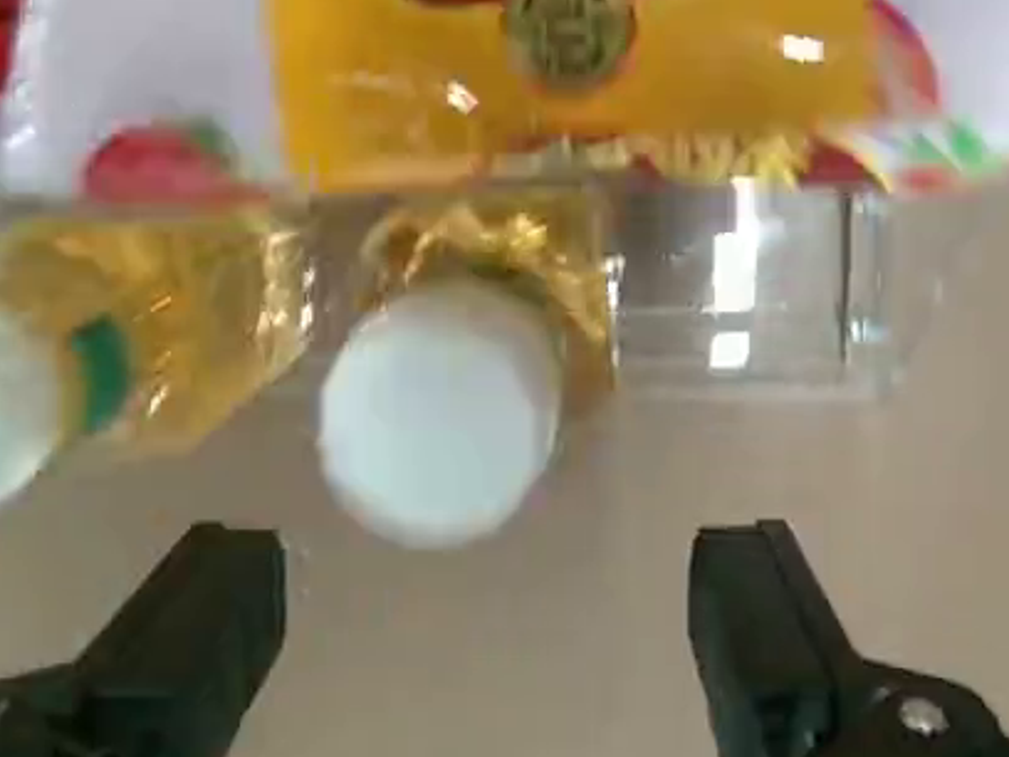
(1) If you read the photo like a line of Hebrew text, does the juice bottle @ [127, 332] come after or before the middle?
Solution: after
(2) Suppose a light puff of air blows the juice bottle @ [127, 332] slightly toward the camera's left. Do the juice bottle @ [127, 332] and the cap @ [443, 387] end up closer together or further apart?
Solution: further apart
